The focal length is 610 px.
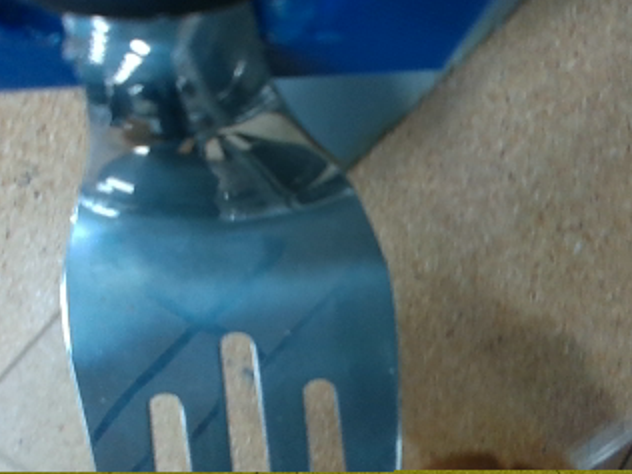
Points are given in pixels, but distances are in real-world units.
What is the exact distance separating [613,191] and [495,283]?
0.041 metres

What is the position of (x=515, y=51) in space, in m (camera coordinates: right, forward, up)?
(0.052, 0.160, 0.049)

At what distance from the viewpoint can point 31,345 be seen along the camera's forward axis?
0.213m

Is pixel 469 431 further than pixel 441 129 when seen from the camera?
Yes

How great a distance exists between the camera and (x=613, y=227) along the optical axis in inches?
6.81

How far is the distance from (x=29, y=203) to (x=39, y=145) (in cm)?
2.0

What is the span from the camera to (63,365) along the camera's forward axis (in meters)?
0.214

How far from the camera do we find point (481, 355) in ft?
0.629

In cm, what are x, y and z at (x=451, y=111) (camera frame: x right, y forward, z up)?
(3.7, 16.8, 3.5)

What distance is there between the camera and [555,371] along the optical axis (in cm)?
19.0

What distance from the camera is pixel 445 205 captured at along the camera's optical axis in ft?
0.580

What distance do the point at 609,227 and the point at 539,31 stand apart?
0.058 m

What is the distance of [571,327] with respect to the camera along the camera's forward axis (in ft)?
0.606

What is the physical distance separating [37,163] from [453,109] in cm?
12.5

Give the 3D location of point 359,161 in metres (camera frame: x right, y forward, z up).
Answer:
(0.012, 0.175, 0.022)

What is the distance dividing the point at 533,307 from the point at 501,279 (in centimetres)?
1.3

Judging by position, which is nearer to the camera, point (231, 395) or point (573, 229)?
point (573, 229)

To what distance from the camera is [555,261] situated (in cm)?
17.8

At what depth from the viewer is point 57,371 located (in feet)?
0.705

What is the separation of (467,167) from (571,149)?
0.028m
